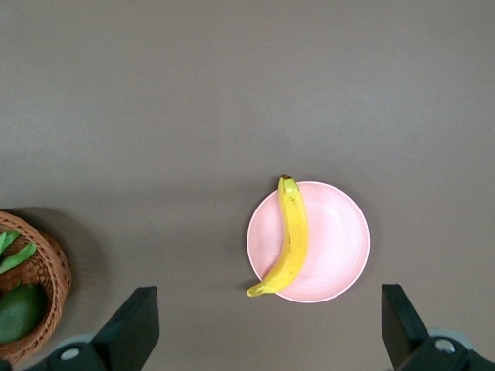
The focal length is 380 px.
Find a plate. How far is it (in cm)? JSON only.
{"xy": [338, 246], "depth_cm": 61.9}
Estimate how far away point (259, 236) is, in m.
0.615
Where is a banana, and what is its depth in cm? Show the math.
Pixel: (293, 253)
Endpoints: (271, 293), (300, 192)
Size in pixels = √((300 − 271)² + (293 − 192)²) = 105 px
True size ≈ 16.4 cm
Distance = focal length × true size / size in pixels = 380 × 16.4 / 105 = 59.4 cm
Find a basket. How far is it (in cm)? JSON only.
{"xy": [48, 269], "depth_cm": 61.9}
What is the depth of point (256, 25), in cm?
62.3
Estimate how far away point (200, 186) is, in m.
0.629
